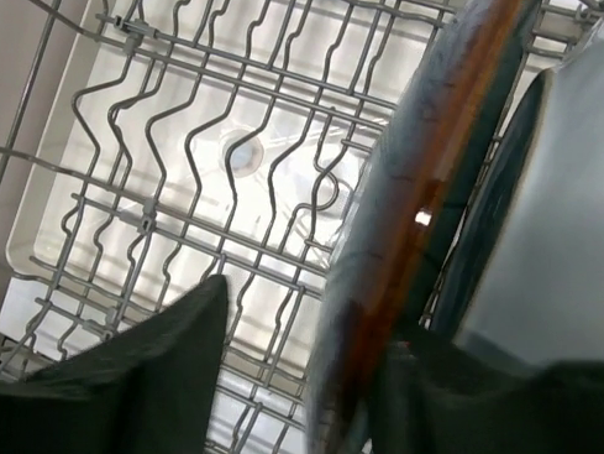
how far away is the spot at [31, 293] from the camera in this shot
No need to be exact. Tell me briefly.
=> Close to 0.37 meters.
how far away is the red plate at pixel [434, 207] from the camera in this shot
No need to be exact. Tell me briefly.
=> Close to 0.10 meters.
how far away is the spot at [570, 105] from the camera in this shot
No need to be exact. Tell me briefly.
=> Close to 0.13 meters.
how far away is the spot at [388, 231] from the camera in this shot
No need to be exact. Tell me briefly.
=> Close to 0.10 meters.
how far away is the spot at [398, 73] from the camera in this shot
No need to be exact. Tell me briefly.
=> Close to 0.32 meters.
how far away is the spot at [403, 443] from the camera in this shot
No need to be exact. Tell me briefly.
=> Close to 0.08 meters.
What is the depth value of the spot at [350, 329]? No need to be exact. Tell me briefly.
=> Around 0.10 meters.
